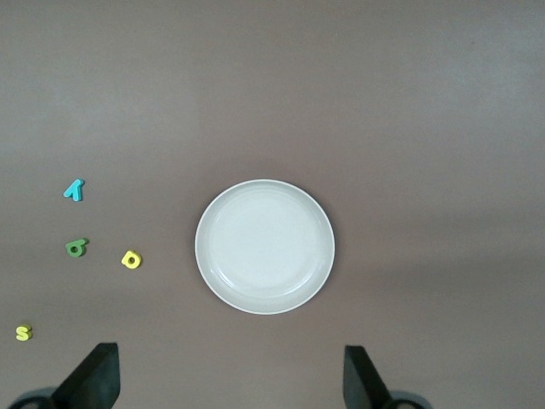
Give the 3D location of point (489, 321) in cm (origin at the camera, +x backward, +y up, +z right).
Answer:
(-57.4, -17.5, 32.3)

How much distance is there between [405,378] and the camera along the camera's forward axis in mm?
591

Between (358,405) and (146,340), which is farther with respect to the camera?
(146,340)

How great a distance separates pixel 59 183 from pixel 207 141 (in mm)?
233

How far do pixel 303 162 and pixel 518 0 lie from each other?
1.135 ft

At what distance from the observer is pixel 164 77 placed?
53.5 centimetres

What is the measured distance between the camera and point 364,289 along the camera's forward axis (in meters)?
0.572

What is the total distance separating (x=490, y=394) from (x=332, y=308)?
0.924 feet

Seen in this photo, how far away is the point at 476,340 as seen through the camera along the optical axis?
1.899ft

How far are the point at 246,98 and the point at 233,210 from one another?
0.159 metres

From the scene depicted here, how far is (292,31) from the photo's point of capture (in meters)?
0.522

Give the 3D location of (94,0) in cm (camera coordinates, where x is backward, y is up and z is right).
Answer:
(-52.3, 28.1, -24.5)

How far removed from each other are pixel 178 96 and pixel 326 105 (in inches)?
8.14

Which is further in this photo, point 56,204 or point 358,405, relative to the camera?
point 56,204

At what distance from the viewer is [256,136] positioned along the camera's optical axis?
0.544m

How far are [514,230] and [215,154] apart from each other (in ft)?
1.447

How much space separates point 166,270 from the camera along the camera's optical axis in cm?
57.8

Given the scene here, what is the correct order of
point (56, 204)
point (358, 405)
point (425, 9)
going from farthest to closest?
point (56, 204) → point (425, 9) → point (358, 405)

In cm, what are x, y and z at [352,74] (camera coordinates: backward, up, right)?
(-52.9, 17.7, 10.8)

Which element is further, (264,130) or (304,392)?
(304,392)

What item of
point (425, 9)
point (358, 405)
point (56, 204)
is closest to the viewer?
point (358, 405)

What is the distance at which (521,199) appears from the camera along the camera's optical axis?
0.548 m

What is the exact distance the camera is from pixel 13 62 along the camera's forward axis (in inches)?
21.15
